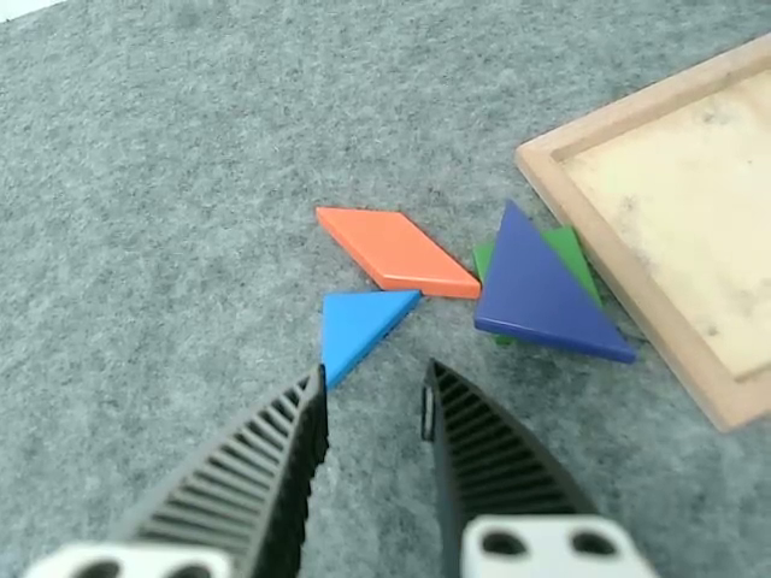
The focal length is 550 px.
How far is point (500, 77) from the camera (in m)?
0.224
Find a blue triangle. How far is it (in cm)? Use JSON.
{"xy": [362, 328], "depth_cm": 17.9}
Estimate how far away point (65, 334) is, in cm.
19.2
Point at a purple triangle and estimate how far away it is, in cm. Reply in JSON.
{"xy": [542, 301], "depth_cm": 16.5}
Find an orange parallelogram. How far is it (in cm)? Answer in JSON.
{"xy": [396, 249], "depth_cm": 19.0}
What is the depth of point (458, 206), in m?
0.200
